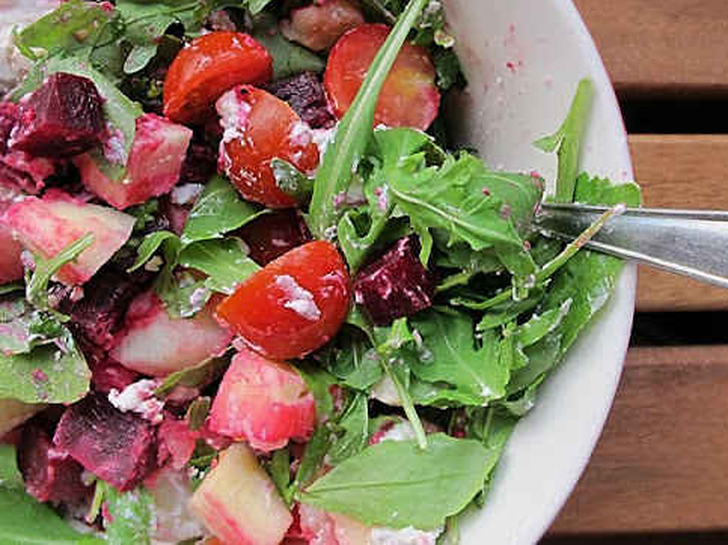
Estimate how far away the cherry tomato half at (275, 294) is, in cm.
35.7
